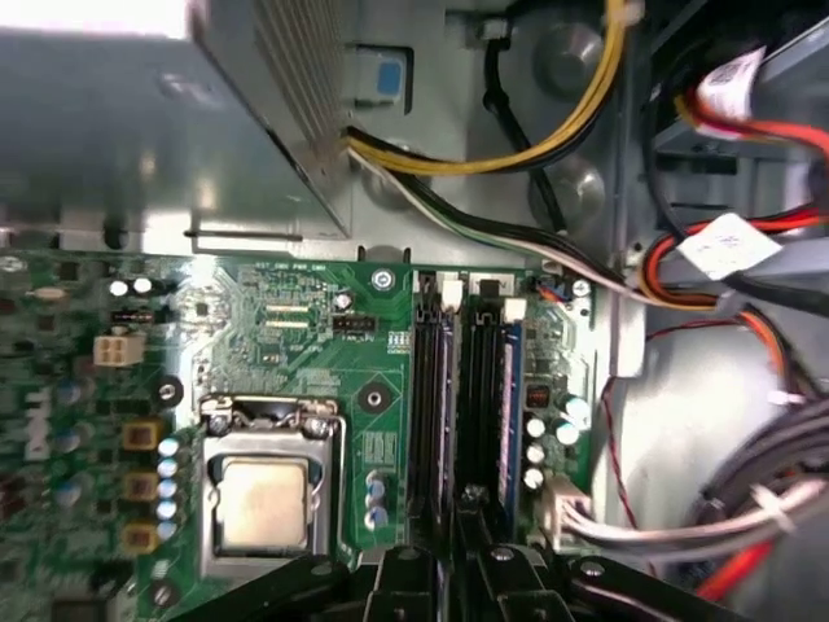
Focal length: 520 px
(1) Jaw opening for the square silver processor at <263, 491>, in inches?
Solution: About 1.3in, judging by the image.
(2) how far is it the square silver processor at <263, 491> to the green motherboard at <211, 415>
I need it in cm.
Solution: Straight line: 3.3cm.
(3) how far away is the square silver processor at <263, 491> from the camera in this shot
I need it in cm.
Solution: I'd say 18.2cm.
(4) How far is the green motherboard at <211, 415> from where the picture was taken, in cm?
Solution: The camera is 18.3cm from the green motherboard at <211, 415>.
